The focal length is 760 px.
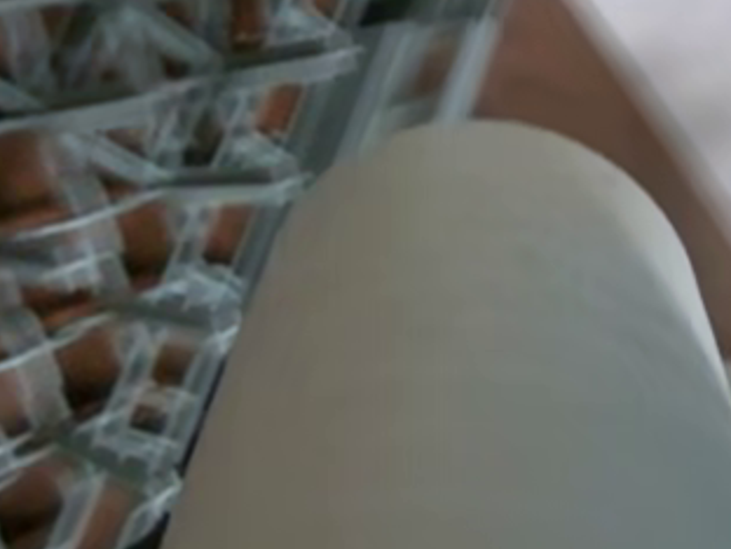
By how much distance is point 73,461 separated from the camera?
12.00 inches

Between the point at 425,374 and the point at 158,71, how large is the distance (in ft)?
0.886

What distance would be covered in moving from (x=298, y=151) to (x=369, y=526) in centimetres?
30.3

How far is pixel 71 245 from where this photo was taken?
0.301 meters

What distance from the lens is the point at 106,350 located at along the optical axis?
314 millimetres

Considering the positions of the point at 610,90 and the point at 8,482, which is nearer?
the point at 8,482

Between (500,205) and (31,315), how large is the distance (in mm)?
244

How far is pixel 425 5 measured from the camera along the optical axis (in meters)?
0.339

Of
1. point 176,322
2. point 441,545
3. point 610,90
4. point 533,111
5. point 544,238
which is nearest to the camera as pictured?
point 441,545

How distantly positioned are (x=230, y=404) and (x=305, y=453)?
18 millimetres

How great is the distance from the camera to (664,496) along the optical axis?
0.070 meters

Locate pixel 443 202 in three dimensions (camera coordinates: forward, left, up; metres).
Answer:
(0.096, -0.010, 0.009)

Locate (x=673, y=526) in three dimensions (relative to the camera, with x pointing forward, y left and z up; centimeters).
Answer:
(6.8, -2.9, -2.4)

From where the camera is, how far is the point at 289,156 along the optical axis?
0.355 meters

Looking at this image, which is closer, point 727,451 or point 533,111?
point 727,451

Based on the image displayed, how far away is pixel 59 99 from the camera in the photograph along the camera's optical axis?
292mm

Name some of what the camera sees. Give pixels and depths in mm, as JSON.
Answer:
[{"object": "cup", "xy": [467, 407], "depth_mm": 73}]

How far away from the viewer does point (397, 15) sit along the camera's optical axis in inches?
13.68
